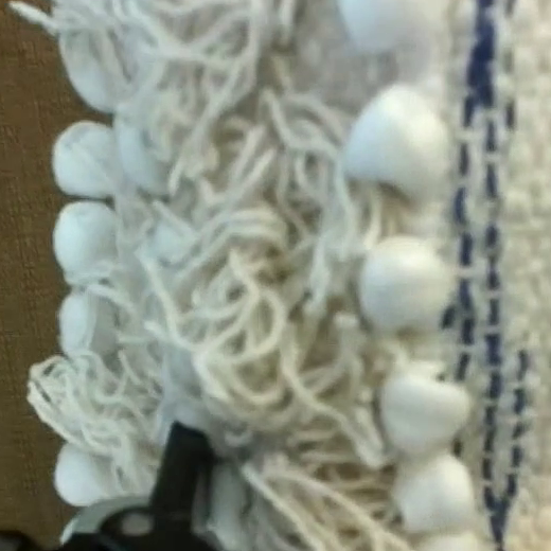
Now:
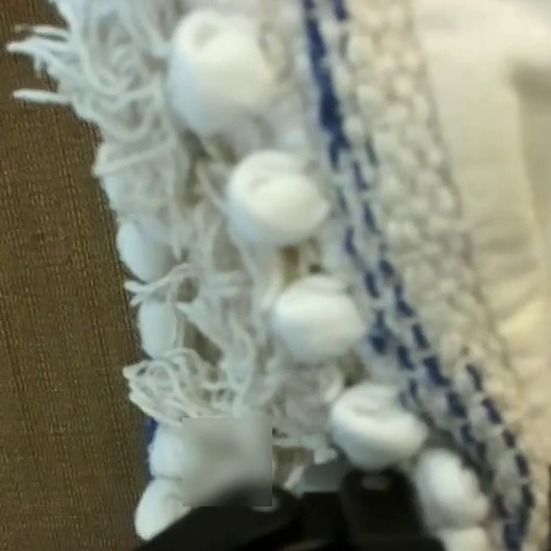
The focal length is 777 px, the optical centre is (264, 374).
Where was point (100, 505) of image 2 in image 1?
[0, 519]
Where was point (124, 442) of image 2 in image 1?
[29, 454]
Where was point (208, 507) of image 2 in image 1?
on the gripper
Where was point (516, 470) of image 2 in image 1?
moved
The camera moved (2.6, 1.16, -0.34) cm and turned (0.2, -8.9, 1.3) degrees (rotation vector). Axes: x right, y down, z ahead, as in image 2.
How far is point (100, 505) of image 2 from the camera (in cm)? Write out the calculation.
Match in image 1: (0, 519)
Lens distortion: small
Corrected for the turn = (0, 519) rotated by (-0.2, 8.9, -1.3) degrees = (132, 521)
Shift in x = 132 - 100 = 32 px
Pixels from centre = 132 - 264 = -132 px
Depth = (focal length × move right - pixels from centre × move ahead) / shift = (777 × 2.6 - (-132) × (-0.34)) / 32 = (2020.2 - 44.88) / 32 = 1975.32 / 32 = 61.7 cm
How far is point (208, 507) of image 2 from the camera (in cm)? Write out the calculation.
Match in image 1: it moves with the camera, so can't triangulate
Depth ≈ 12.0 cm
